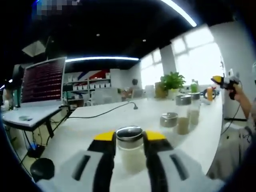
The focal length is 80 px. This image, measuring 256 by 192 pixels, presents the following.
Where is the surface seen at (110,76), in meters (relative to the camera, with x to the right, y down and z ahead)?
(-1.328, -1.241, 5.422)

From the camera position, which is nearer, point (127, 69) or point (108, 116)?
point (108, 116)

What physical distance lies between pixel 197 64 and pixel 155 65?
2.03 meters

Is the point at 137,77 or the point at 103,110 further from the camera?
the point at 137,77

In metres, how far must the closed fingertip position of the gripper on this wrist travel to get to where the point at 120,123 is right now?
0.28

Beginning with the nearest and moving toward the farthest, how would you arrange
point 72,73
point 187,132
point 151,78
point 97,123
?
point 187,132 → point 97,123 → point 151,78 → point 72,73

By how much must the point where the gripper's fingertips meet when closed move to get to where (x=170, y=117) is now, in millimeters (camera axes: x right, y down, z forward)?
(91, 0, 39)

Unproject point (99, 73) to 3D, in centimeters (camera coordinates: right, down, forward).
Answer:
(-206.0, -138.8, 517.7)

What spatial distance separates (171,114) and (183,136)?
0.358ft

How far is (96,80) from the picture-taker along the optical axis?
5021 mm

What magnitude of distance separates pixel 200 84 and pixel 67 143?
2.79 metres

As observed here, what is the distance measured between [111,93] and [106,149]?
155.7 centimetres

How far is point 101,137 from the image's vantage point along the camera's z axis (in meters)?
0.09

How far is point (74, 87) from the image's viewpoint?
4390mm

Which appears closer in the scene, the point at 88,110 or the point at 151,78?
the point at 88,110

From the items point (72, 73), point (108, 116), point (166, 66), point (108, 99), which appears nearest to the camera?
point (108, 116)

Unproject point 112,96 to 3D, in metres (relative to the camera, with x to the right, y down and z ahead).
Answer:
(-0.347, 0.030, 1.574)

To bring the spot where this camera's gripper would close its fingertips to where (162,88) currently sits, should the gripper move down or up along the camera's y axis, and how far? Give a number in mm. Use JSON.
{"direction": "up", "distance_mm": 136}

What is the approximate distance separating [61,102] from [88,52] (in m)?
3.81

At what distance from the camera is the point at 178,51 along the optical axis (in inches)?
90.06

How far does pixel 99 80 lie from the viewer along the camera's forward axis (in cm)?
510.3

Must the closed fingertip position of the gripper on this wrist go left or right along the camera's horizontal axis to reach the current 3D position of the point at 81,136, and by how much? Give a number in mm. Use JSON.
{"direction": "left", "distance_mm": 180}

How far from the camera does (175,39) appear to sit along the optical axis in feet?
7.36

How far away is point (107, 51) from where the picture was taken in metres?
3.48

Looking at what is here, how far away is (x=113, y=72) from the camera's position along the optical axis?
5.54m

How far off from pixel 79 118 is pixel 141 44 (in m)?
3.62

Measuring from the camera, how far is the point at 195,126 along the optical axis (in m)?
0.22
